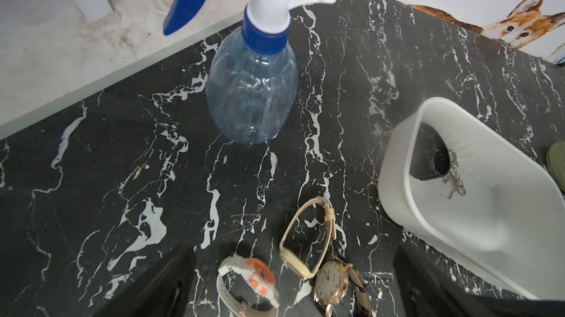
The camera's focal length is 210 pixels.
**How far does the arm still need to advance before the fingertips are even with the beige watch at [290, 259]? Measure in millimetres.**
~61 mm.

